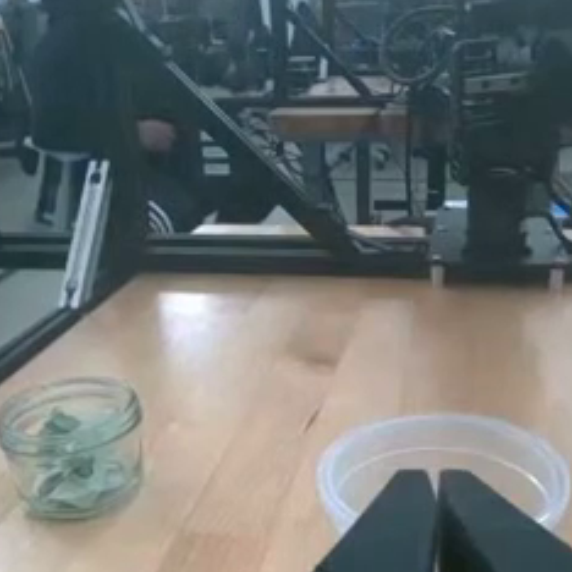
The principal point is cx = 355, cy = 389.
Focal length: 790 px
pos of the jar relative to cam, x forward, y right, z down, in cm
(42.1, -15.2, 1.8)
